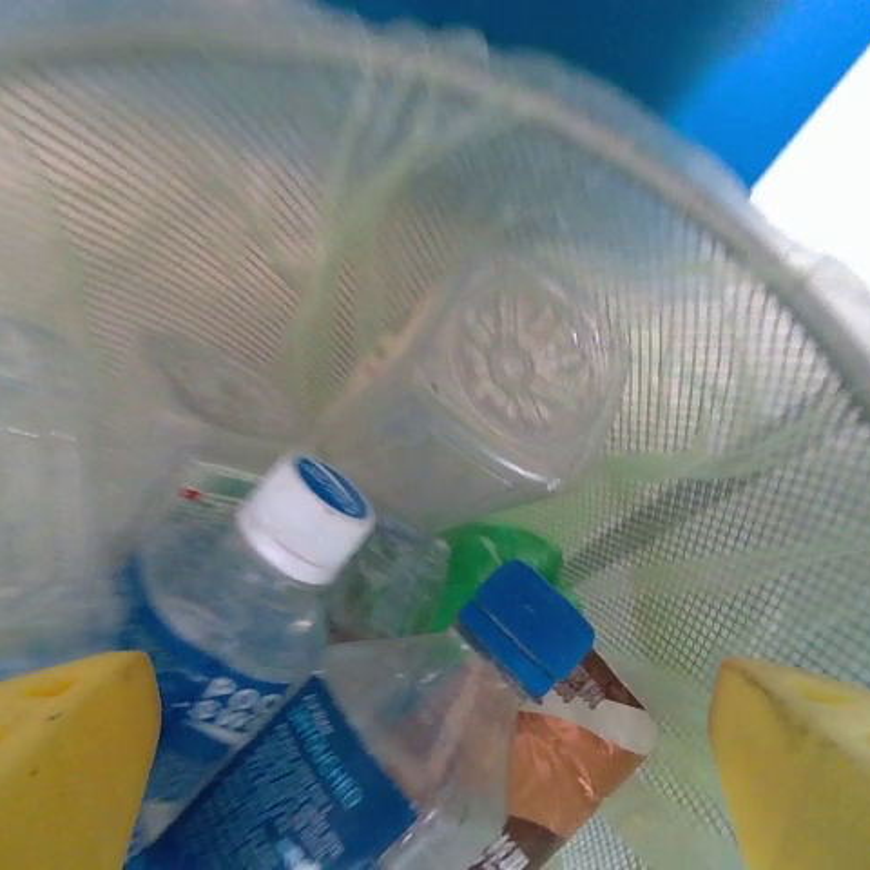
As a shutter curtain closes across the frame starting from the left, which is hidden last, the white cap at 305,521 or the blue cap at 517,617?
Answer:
the blue cap
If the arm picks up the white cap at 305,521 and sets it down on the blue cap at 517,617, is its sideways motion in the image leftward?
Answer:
no
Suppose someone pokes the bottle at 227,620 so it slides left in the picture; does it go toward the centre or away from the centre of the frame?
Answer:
away from the centre
